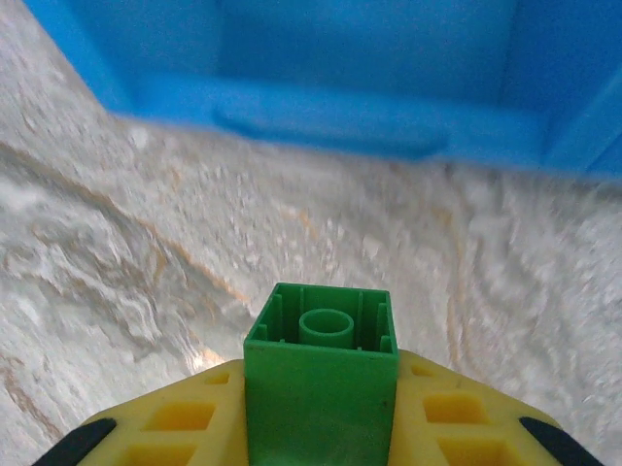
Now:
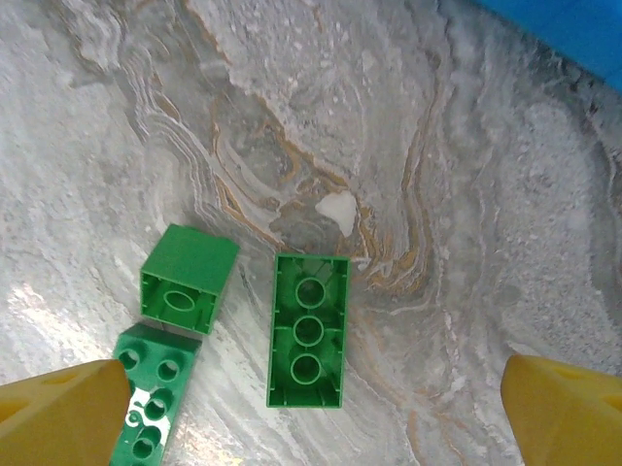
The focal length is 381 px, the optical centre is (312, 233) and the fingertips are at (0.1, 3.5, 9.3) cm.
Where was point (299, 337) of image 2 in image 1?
out of view
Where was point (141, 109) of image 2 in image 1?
[191, 363]
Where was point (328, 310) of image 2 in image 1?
out of view
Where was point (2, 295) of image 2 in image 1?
out of view
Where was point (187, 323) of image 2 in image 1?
out of view
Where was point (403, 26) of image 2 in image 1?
[398, 194]
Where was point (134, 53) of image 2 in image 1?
[168, 319]
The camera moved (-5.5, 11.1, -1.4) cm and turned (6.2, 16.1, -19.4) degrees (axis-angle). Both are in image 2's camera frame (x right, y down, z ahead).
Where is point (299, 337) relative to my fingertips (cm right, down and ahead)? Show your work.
Same point in image 1: out of view, so can't triangulate
Depth ≈ 15.9 cm
Right of the camera = (x - centre x) × depth / focal length = (299 - 312) × 15.9 / 381 = -0.5 cm
Down from the camera = (y - centre y) × depth / focal length = (337 - 233) × 15.9 / 381 = 4.3 cm
Offset = (right, down, depth) - fingertips = (-0.5, 4.3, 15.9) - (0.1, 3.5, 9.3) = (-0.6, 0.8, 6.6) cm
Would the fingertips close on that exact spot? no
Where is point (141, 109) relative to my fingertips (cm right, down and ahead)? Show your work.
Same point in image 1: (191, 363)
Lens distortion: small
With the camera's turn undone = (191, 363) rotated by (-6.2, -16.1, 19.4) degrees = (-4, 358)
Shift in y = 358 - 109 = 249 px
Pixels from centre = 358 - 233 = 125 px
Depth = (focal length × move down - pixels from centre × move ahead) / shift = (381 × 11.1 - 125 × (-1.4)) / 249 = (4229.1 - (-175)) / 249 = 4404.1 / 249 = 17.7 cm
Right of the camera = (x - centre x) × depth / focal length = (141 - 312) × 17.7 / 381 = -7.9 cm
Down from the camera = (y - centre y) × depth / focal length = (109 - 233) × 17.7 / 381 = -5.8 cm
Offset = (right, down, depth) - fingertips = (-7.9, -5.8, 17.7) - (0.1, 3.5, 9.3) = (-8.0, -9.3, 8.4) cm
Would the fingertips close on that exact spot? no
